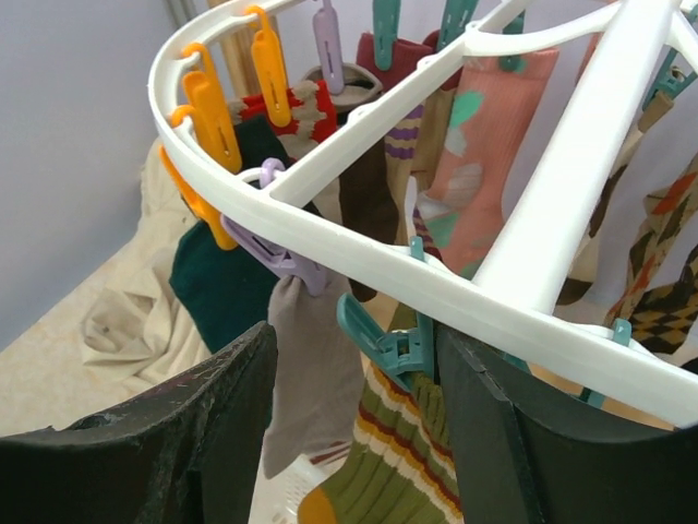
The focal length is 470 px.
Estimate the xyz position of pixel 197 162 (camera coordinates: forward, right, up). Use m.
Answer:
(0.162, -0.051, 0.034)

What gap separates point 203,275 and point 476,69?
29.5cm

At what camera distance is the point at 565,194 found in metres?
0.151

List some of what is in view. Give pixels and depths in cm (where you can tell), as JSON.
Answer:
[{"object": "grey sock", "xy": [313, 371], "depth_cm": 26.0}, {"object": "hanger", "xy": [563, 164]}, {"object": "teal clip", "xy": [389, 344], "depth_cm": 17.1}]

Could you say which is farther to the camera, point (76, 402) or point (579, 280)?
point (76, 402)

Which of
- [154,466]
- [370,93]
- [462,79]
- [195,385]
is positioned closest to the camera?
[154,466]

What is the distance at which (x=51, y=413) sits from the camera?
0.616m

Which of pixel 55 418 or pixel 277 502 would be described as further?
pixel 55 418

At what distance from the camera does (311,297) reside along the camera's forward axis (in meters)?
0.220

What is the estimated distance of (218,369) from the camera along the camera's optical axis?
0.331 feet

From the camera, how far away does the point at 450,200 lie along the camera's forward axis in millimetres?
494

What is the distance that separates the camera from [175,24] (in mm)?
745

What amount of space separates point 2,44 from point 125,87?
0.166 meters

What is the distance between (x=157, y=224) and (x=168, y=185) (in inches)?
2.53

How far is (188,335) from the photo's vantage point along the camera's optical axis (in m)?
0.598

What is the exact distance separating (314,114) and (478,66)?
161 mm

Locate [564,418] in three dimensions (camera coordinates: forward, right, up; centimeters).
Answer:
(7.2, 3.4, -2.5)

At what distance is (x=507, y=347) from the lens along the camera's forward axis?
12.0 centimetres
